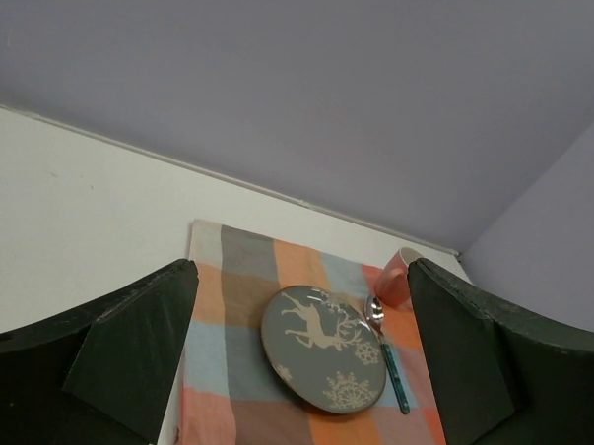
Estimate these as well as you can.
From the jaws, how far left or right is the cloth near 239,409, in cm? Answer: 8.4 cm left.
How far forward along the gripper's pointing direction does the cloth near 239,409 sit relative to the gripper's fingertips, in cm? Answer: 3.0 cm.
